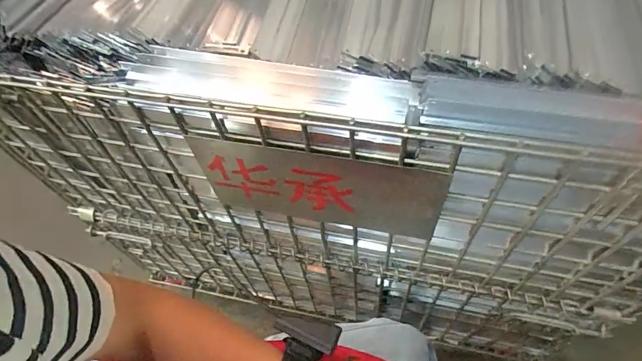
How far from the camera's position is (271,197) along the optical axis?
516 millimetres

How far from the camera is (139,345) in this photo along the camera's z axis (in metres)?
0.35

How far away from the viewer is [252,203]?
0.54m

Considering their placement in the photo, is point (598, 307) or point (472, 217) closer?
point (472, 217)

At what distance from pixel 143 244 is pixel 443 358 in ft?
2.39

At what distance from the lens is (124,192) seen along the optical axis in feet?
2.14

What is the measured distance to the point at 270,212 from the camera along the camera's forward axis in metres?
0.56

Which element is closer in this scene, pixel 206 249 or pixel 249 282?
pixel 206 249

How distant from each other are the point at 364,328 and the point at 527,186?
30.9 centimetres

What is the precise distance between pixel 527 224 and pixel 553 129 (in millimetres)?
123

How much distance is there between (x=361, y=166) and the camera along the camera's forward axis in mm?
413

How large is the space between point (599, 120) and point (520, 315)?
0.43 m

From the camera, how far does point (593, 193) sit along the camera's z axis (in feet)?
1.20

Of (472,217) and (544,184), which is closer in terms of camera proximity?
(544,184)

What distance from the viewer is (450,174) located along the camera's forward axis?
15.34 inches

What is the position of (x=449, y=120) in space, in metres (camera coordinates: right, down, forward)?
(0.128, -0.060, 0.382)

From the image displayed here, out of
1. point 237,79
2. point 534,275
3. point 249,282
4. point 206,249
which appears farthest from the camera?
point 249,282

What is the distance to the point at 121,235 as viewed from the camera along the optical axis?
788mm

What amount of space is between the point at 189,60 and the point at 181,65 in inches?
0.55

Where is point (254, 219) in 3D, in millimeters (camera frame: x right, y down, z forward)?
(-105, 61, 610)

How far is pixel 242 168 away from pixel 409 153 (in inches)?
7.93

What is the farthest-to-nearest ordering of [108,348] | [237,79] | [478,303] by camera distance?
[478,303], [237,79], [108,348]

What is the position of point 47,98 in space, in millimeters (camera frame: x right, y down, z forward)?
(-344, -103, 488)
